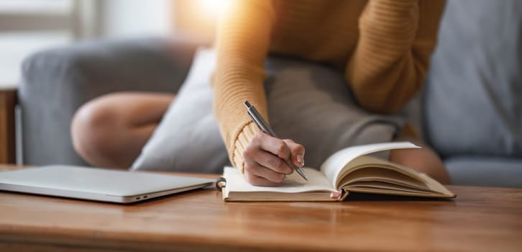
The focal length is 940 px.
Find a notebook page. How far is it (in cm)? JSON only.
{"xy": [286, 184], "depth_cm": 119.8}
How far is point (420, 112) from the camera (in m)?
1.88
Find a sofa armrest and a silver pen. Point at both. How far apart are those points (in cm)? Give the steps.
Sofa armrest: pixel (88, 83), depth ~ 177.7 cm
Silver pen: pixel (269, 132), depth ~ 121.0 cm
Difference in the image plane ~ 34.6 cm
Depth difference = 177.7 - 121.0 = 56.7 cm
Straight-line distance = sqrt(difference in the image plane**2 + depth difference**2) = sqrt(34.6**2 + 56.7**2) = 66.4 cm
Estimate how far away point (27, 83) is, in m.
1.76
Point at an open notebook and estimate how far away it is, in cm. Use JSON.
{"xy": [341, 178], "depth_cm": 117.1}
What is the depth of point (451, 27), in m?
1.84
